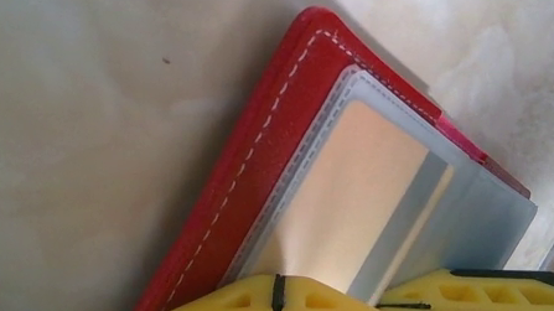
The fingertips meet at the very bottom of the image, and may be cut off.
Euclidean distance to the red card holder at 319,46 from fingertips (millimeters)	49
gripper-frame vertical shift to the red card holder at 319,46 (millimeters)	up: 48
